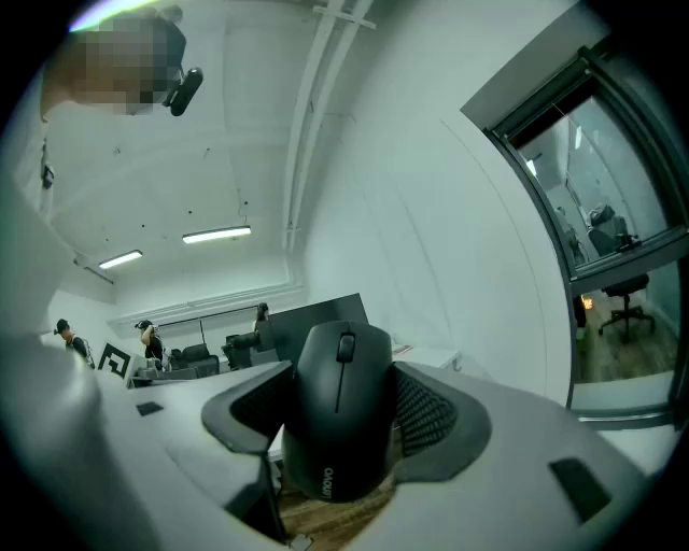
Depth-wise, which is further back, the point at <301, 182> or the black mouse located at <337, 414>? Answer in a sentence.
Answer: For the point at <301, 182> versus the black mouse located at <337, 414>, the deeper object is the point at <301, 182>.
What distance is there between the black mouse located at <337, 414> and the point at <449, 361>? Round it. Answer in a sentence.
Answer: distance from the black mouse located at <337, 414> to the point at <449, 361> is roughly 0.8m
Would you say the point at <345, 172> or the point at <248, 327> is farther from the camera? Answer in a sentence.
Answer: Of the point at <345, 172> and the point at <248, 327>, the camera is farther from the point at <248, 327>.
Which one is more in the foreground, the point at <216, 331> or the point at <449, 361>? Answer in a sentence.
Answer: Depth-wise, of the point at <216, 331> and the point at <449, 361>, the nearer is the point at <449, 361>.
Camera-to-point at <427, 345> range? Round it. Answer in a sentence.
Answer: From where the picture was taken, the point at <427, 345> is about 0.9m away.
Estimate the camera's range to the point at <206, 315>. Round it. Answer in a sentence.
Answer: From where the picture was taken, the point at <206, 315> is about 3.0m away.
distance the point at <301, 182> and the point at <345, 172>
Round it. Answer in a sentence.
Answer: The distance separating the point at <301, 182> and the point at <345, 172> is roughly 0.7m.
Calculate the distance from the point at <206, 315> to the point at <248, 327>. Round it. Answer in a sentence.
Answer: Measured in 3D, the distance from the point at <206, 315> to the point at <248, 327> is 1.0m.
